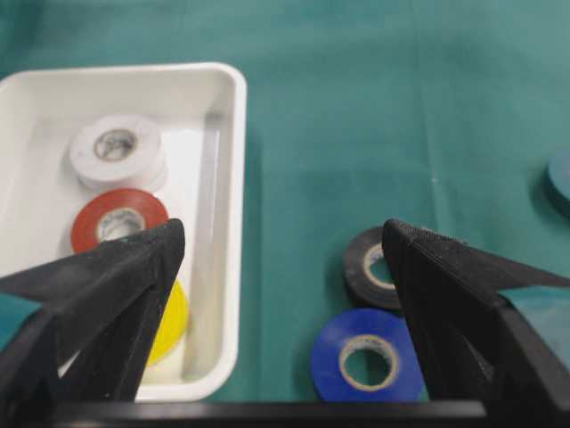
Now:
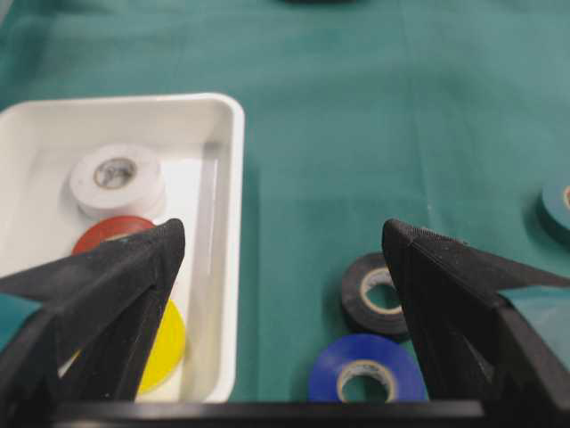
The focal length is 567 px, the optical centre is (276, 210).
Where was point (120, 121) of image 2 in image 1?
[120, 91]
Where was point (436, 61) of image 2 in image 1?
[443, 29]
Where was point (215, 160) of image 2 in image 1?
[217, 132]
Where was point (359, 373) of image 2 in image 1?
[361, 347]
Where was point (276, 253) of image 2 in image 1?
[278, 226]
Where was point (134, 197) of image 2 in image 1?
[135, 169]
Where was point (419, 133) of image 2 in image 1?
[424, 103]
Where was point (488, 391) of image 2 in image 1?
on the gripper
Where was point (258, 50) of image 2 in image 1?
[260, 17]
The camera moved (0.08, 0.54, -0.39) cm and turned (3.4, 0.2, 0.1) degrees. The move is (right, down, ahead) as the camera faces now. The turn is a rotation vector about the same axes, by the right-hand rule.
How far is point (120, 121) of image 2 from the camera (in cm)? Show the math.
Same point in image 1: (120, 91)
Lens distortion: small
Without the rotation = (120, 91) rotated by (-3.4, -0.2, -0.1) degrees = (119, 126)
Shift in y = 126 − 121 = 5 px, too small to triangulate
Depth ≈ 52.0 cm
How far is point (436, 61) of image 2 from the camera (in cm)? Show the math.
Same point in image 1: (443, 29)
Lens distortion: small
Without the rotation = (443, 29) rotated by (-3.4, -0.2, -0.1) degrees = (438, 65)
Shift in y = 65 − 61 = 4 px, too small to triangulate
Depth ≈ 59.5 cm
